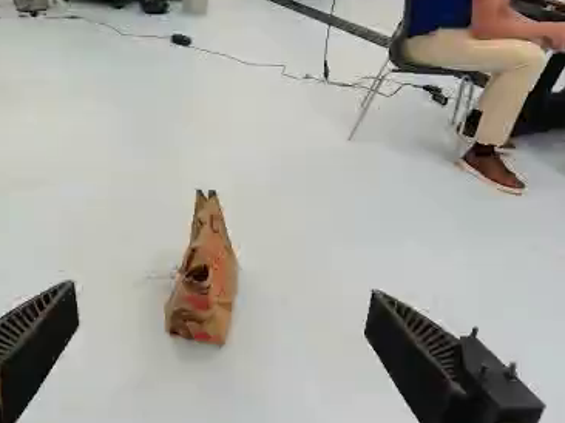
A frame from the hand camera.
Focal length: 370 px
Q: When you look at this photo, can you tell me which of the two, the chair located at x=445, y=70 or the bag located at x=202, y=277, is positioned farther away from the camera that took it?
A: chair
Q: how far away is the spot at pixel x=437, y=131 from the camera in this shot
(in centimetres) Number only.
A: 232.4
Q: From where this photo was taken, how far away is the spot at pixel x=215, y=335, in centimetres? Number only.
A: 104.2
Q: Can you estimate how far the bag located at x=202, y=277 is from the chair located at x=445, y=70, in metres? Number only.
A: 1.541
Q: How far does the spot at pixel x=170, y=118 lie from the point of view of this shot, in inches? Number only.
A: 83.8
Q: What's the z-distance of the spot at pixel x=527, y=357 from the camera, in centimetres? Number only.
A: 121.3
